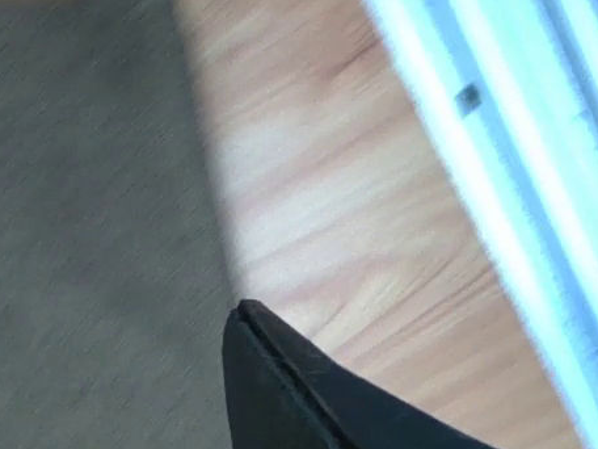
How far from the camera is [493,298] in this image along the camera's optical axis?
9.52 inches

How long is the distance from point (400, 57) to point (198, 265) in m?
0.071

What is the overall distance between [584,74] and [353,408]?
0.157 metres

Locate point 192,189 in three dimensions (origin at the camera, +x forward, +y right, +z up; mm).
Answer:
(213, -27, 9)

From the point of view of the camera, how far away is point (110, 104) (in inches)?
7.93

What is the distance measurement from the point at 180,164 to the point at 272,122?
0.081ft

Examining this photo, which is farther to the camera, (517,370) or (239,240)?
(517,370)

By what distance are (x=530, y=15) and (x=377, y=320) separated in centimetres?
8.4

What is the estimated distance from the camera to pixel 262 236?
221mm

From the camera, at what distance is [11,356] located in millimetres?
213

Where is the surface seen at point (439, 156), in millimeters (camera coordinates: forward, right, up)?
(226, 33, 17)

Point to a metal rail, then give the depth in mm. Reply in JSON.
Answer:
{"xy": [522, 141], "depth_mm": 231}

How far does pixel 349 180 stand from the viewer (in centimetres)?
22.2

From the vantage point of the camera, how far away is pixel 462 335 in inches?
9.57

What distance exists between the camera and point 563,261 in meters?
0.243

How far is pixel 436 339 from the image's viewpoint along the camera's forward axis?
241 millimetres

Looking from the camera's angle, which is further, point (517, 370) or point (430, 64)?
point (517, 370)

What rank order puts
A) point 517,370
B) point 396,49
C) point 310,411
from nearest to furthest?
point 310,411 < point 396,49 < point 517,370
